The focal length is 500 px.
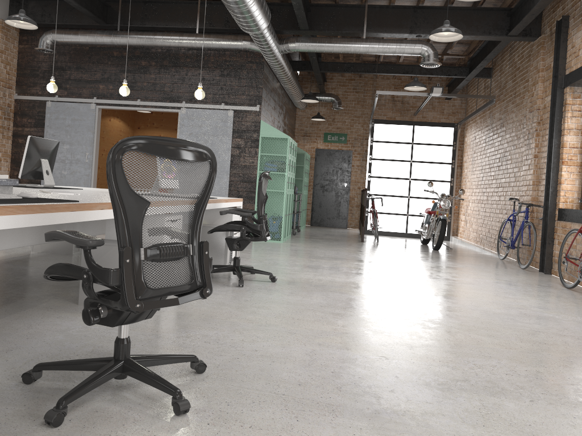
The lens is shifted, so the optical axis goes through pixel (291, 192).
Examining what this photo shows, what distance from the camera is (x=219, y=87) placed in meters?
8.80

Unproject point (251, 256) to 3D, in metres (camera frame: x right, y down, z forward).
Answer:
(-0.52, 0.85, 6.65)

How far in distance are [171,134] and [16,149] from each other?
523 centimetres

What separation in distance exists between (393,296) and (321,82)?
8.35 meters

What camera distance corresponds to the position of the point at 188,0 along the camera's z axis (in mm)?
8543

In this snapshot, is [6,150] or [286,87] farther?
[286,87]

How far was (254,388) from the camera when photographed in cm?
228

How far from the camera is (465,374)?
2656mm

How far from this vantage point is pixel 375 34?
823cm

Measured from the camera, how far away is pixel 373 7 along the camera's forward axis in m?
8.23

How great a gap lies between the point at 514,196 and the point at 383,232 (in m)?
4.97

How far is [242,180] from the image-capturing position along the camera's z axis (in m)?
8.74

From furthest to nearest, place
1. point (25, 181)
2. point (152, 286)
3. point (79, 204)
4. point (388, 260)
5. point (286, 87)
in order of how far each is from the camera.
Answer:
point (286, 87), point (25, 181), point (388, 260), point (79, 204), point (152, 286)

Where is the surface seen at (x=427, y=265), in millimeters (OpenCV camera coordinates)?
(1874, 1012, 6930)

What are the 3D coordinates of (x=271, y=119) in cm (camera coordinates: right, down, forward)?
(-38, -142, 979)

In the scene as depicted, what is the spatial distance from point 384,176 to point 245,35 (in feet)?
21.4

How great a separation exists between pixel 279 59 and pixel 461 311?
5.69 m

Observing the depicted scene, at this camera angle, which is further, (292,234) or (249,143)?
(292,234)

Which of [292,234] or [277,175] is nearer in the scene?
[277,175]

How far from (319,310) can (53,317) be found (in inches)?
73.4

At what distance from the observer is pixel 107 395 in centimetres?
210

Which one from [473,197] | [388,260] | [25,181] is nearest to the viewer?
[388,260]

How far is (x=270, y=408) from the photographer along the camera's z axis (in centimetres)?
208
